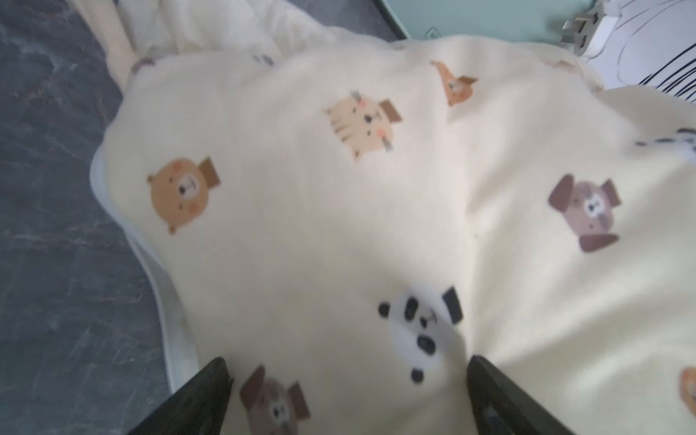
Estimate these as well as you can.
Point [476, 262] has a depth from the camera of 9.5 cm.
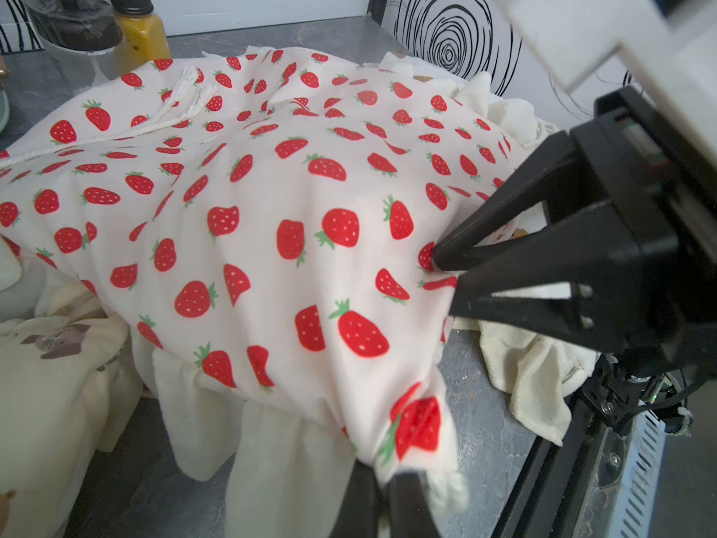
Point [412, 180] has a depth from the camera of 14.0 cm.
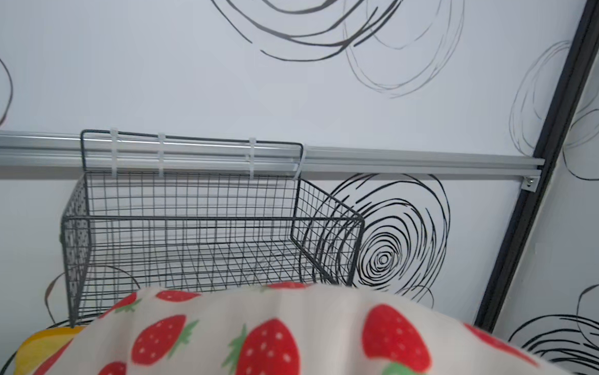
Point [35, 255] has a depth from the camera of 38.3 cm.
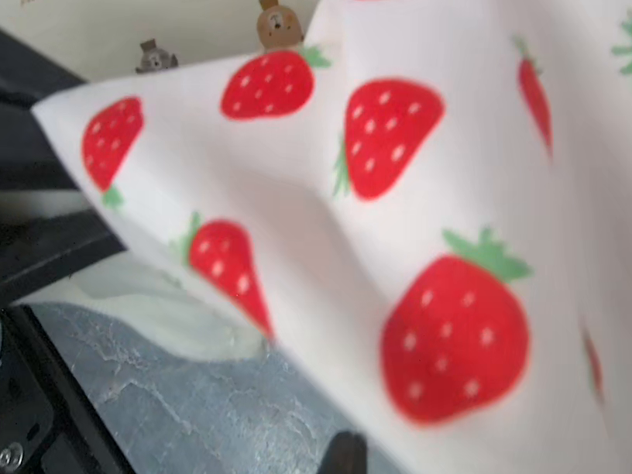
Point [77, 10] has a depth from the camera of 33.0 cm.
